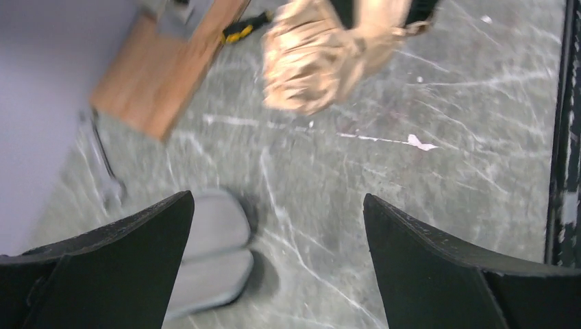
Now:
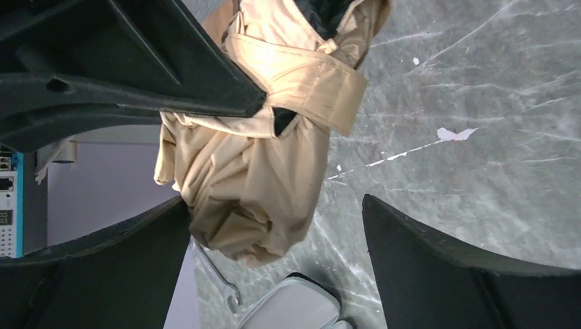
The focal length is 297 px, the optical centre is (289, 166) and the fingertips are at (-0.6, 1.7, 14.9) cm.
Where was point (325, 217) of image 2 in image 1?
[274, 158]
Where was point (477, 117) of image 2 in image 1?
[441, 140]
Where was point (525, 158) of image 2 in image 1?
[457, 180]
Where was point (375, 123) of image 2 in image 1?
[363, 106]
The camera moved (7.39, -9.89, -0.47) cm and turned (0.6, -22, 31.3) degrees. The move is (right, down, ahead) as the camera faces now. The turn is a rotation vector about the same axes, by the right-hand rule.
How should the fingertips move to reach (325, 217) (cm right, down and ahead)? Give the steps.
In image 1: (274, 158)
Lens distortion: small
Without the rotation = (274, 158) rotated by (-0.6, 22, -31.3) degrees = (385, 138)
Parallax in y = 138 - 217 = -79 px
Pixels from centre = 138 - 166 = -28 px
Depth = (focal length * move down - pixels from centre * move ahead) / parallax = (297 * (-9.89) - (-28) * (-0.47)) / (-79) = (-2937.33 - 13.16) / (-79) = -2950.49 / (-79) = 37.3 cm
Right of the camera = (x - centre x) * depth / focal length = (325 - 289) * 37.3 / 297 = 4.5 cm
Down from the camera = (y - centre y) * depth / focal length = (217 - 166) * 37.3 / 297 = 6.4 cm
From the fingertips = (right, down, depth) - fingertips = (4.5, 6.4, 37.3) - (-0.6, 1.7, 14.9) = (5.1, 4.7, 22.4) cm
Is that point where the fingertips would close? no
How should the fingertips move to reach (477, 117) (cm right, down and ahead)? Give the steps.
In image 1: (441, 140)
Lens distortion: small
Without the rotation = (441, 140) rotated by (-0.6, 22, -31.3) degrees = (570, -1)
Parallax in y = -1 - 117 = -118 px
Pixels from centre = -1 - 166 = -167 px
Depth = (focal length * move down - pixels from centre * move ahead) / parallax = (297 * (-9.89) - (-167) * (-0.47)) / (-118) = (-2937.33 - 78.49) / (-118) = -3015.82 / (-118) = 25.6 cm
Right of the camera ~ 16.4 cm
Down from the camera ~ -4.3 cm
From the fingertips = (right, down, depth) - fingertips = (16.4, -4.3, 25.6) - (-0.6, 1.7, 14.9) = (17.0, -6.0, 10.7) cm
Is that point where the fingertips would close? no
